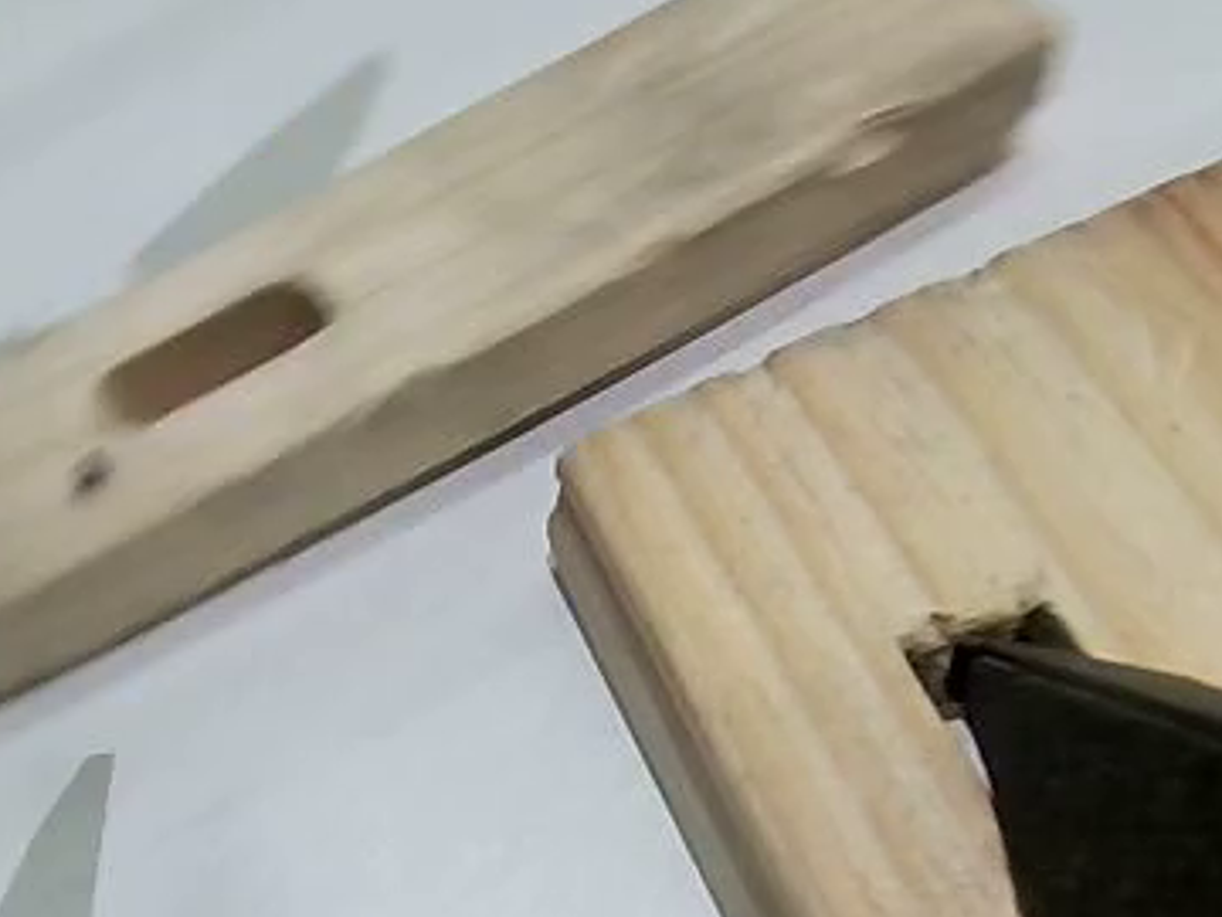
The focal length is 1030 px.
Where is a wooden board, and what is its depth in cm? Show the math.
Pixel: (690, 164)
Edges: (156, 278), (297, 545)
Size in pixels = sqrt((297 - 156)^2 + (545 - 278)^2) = 302 px
True size ≈ 3.9 cm
Distance = focal length * true size / size in pixels = 1030 * 3.9 / 302 = 13.3 cm
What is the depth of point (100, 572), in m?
0.120
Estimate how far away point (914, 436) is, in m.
0.107
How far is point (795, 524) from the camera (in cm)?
10.5
